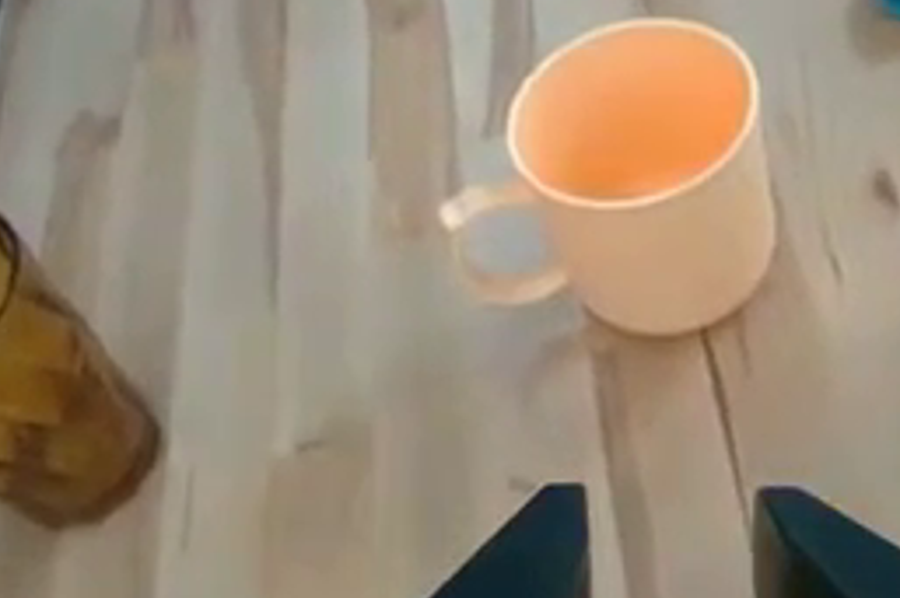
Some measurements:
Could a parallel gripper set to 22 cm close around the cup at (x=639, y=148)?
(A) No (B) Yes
(B) Yes
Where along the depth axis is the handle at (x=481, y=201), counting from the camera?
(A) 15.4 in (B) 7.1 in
(A) 15.4 in
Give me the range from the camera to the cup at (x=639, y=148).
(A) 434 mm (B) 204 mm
(A) 434 mm
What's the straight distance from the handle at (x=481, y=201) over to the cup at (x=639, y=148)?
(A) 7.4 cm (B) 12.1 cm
(A) 7.4 cm
